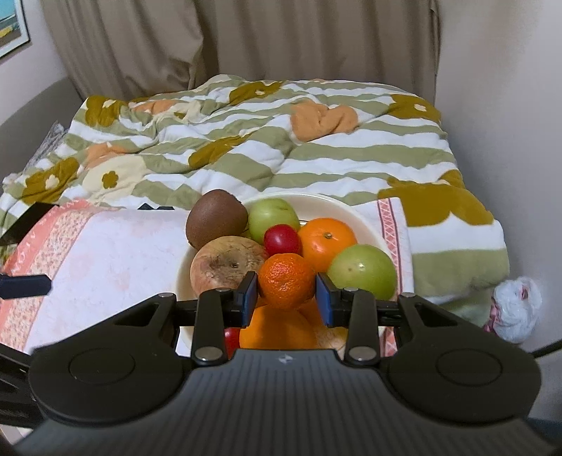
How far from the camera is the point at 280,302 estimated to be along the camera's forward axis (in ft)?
0.426

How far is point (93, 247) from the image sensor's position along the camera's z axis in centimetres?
31.4

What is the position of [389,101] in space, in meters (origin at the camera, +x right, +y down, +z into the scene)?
(0.381, -0.415, 0.837)

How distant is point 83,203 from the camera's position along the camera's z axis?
45.1 centimetres

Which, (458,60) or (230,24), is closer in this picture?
(458,60)

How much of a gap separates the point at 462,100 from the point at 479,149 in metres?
0.224

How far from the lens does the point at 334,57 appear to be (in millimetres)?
1109

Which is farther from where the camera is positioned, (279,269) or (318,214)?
(318,214)

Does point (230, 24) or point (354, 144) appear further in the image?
point (230, 24)

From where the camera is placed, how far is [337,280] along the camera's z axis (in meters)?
0.179

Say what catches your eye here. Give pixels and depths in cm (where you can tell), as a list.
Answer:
- white plastic bag (516,309)
- small red fruit (281,240): 21.5 cm
- mandarin (286,281): 13.0 cm
- kiwi (216,218): 23.7 cm
- cream plate (316,200): 27.9 cm
- large blotchy apple (228,267): 19.5 cm

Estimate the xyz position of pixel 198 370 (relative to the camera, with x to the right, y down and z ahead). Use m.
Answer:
(-0.020, 0.035, 0.050)

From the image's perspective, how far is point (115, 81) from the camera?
1.196m

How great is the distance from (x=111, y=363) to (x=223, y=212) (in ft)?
0.652

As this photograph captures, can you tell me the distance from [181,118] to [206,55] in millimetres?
461

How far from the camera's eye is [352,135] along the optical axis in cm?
73.9

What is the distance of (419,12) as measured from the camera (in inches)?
30.99

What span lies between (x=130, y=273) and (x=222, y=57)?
49.72 inches
